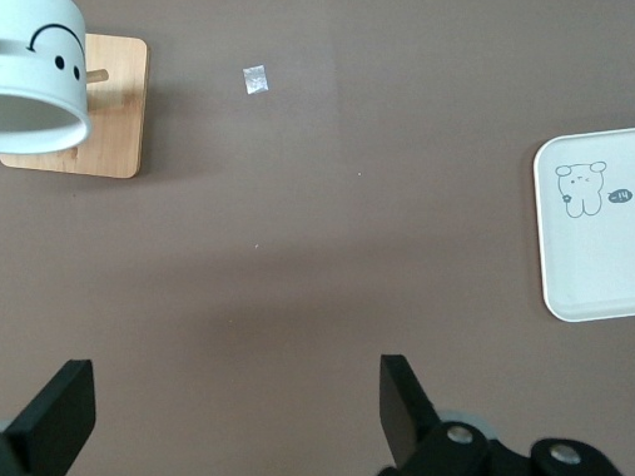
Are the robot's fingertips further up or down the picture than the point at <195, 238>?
Down.
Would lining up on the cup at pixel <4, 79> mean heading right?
No.
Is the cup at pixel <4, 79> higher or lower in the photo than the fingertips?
Higher.
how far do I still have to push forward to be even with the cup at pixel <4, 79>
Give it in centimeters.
12.0 cm forward.
